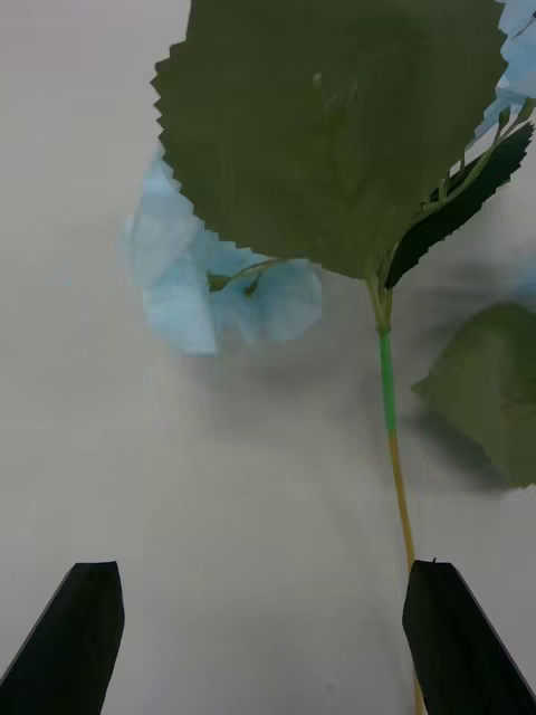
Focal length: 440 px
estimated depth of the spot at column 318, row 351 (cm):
21.5
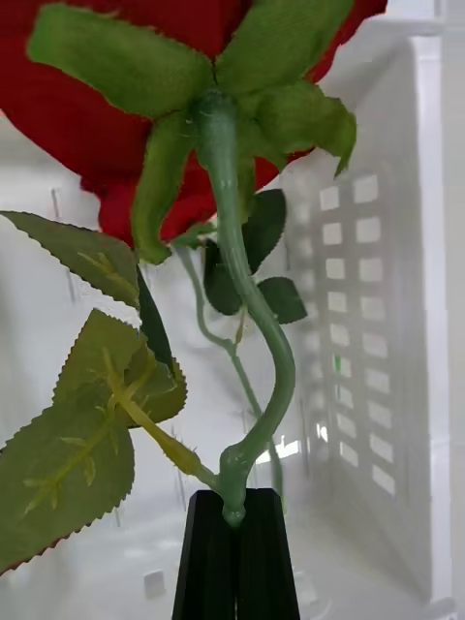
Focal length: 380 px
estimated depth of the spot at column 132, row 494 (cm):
29.2
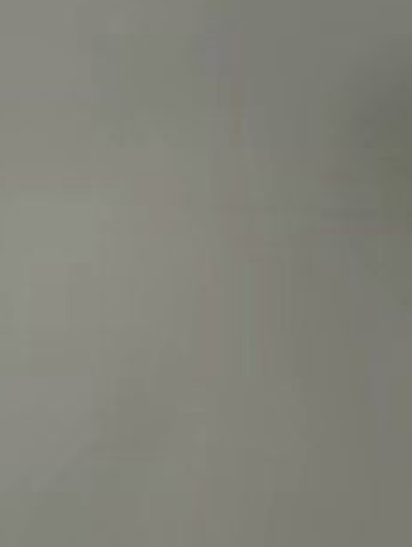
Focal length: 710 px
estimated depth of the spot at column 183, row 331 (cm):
38.6
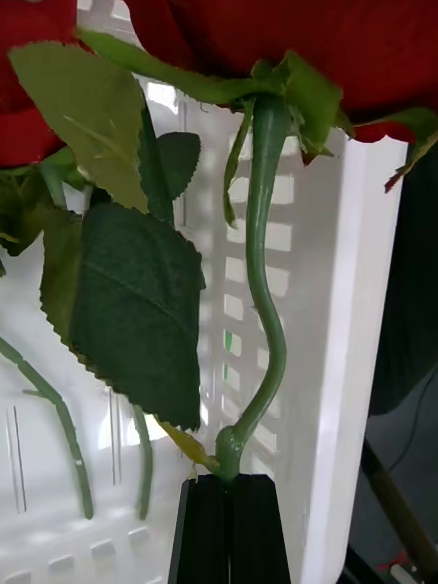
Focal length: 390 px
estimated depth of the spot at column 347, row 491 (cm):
41.8
